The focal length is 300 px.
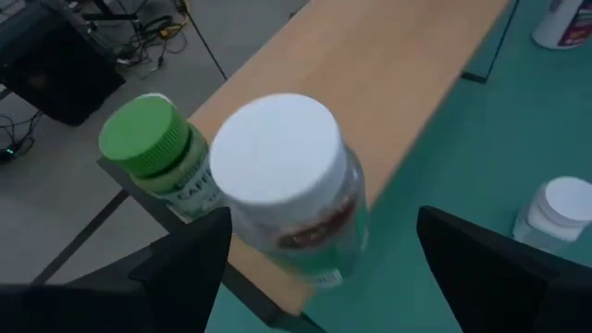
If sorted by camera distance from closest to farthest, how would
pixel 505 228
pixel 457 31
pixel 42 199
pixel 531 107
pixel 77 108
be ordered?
1. pixel 457 31
2. pixel 505 228
3. pixel 531 107
4. pixel 42 199
5. pixel 77 108

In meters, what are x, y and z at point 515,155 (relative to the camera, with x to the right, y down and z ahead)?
(0.259, -0.016, 0.353)

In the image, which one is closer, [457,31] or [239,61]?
[457,31]

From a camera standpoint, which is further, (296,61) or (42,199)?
(42,199)

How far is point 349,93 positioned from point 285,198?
0.190 metres

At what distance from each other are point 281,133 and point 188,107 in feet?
6.274

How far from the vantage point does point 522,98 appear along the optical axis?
39.0 cm

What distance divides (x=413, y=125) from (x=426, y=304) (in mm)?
185

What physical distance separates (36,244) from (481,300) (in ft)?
6.928

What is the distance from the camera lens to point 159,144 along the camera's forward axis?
152 mm

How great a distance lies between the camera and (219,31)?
2.210 metres

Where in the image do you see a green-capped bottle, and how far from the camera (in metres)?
[152, 147], 0.151 metres

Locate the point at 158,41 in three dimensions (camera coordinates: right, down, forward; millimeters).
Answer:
(-1113, -1022, 2362)

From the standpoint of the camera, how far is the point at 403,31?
0.960ft

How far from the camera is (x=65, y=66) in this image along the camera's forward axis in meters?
1.839

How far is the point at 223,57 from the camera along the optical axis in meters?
2.042

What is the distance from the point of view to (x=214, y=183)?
0.649 ft

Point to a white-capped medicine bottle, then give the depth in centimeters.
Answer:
[289,189], 10.1 centimeters

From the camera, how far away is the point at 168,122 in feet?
0.511
